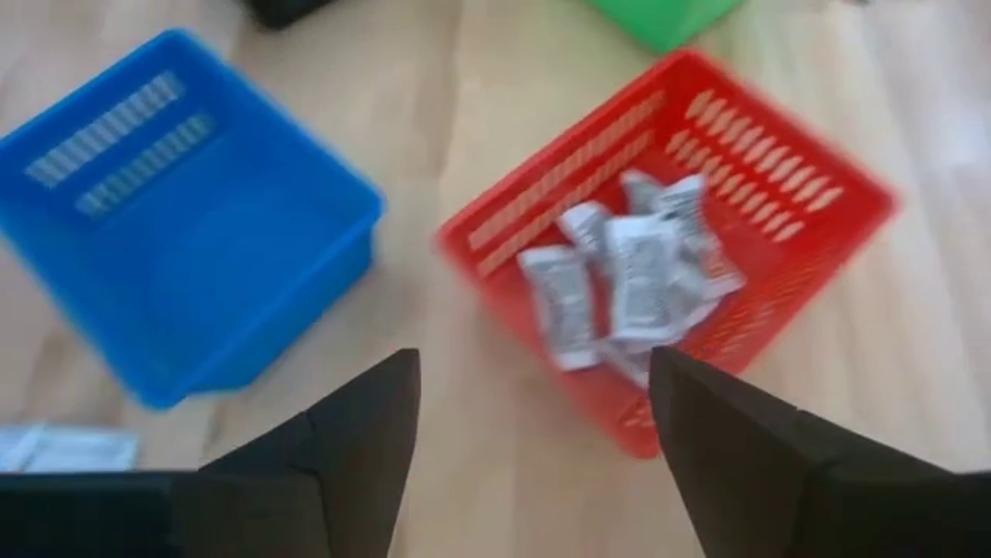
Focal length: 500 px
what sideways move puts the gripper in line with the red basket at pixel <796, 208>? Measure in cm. 13.0 right
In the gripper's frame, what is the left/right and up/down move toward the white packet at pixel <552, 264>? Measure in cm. 1.7 right; 2.1 down
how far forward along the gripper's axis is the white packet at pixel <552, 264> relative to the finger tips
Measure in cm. 13.2
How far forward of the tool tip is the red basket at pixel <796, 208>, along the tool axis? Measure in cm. 13.3
